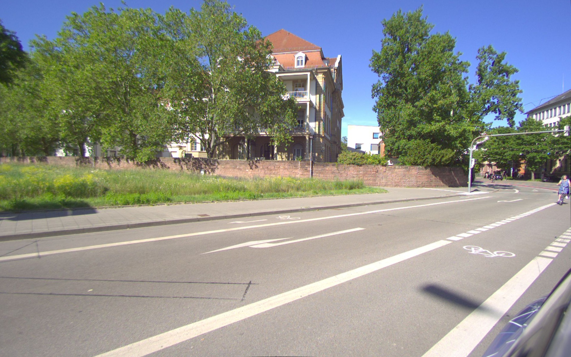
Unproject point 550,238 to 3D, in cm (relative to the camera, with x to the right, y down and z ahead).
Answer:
(655, 150, 720)

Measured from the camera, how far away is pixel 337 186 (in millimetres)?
20926

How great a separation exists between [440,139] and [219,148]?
100 feet

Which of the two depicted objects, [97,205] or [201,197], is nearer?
[97,205]

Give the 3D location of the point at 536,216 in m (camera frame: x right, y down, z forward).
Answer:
(9.68, 1.53, 11.22)

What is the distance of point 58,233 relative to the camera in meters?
7.04

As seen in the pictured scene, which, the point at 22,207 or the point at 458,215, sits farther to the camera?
the point at 458,215

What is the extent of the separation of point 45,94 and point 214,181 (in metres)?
25.2

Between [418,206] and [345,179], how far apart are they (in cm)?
1030

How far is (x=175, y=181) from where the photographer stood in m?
15.0

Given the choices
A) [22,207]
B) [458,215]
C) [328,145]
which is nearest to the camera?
[22,207]

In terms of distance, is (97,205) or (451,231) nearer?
(451,231)

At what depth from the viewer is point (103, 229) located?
7624 millimetres

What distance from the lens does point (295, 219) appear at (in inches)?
390

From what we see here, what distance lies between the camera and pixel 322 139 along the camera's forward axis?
138 ft

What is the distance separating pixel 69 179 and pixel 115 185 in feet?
5.09

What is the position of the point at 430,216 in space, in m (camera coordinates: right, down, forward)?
(5.46, 1.47, 10.81)

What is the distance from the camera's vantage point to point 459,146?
104 ft

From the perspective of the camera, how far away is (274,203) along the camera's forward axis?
13208 mm

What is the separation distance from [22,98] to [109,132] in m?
9.68

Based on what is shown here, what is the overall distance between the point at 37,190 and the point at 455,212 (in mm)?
15910

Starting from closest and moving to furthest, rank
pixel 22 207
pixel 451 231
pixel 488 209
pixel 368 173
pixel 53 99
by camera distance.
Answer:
pixel 451 231
pixel 22 207
pixel 488 209
pixel 368 173
pixel 53 99

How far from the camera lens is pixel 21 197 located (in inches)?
391
